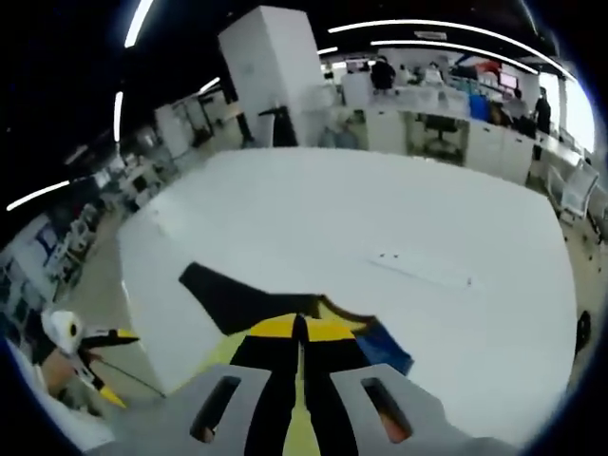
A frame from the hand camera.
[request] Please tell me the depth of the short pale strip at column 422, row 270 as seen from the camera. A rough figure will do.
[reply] Somewhere near 0.4 metres.
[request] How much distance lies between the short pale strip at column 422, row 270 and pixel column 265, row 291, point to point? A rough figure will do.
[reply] My estimate is 0.4 metres.
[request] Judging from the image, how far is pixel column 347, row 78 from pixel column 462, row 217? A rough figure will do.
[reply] I'd say 2.1 metres.
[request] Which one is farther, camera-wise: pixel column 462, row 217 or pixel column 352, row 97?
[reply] Pixel column 352, row 97, by depth.
